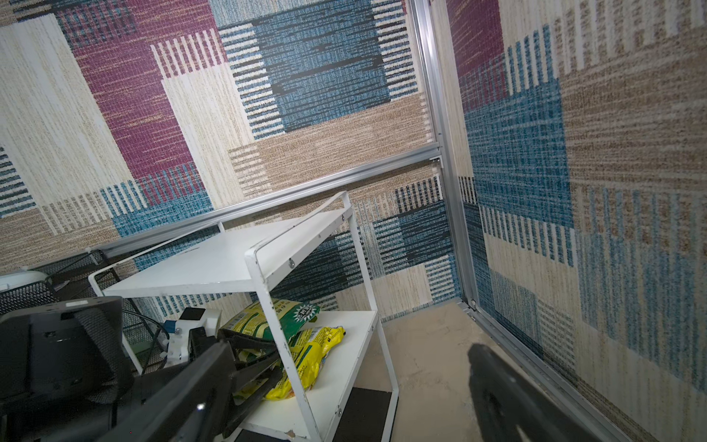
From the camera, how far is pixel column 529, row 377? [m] roughly 0.439 meters
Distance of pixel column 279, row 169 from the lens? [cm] roughly 59.0 centimeters
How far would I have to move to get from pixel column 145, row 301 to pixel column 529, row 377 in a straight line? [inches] roughly 33.3 inches
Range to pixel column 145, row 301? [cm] roughly 61.4 centimeters
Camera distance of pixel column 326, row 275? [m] roughly 0.706 meters
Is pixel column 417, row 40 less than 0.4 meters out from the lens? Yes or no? no
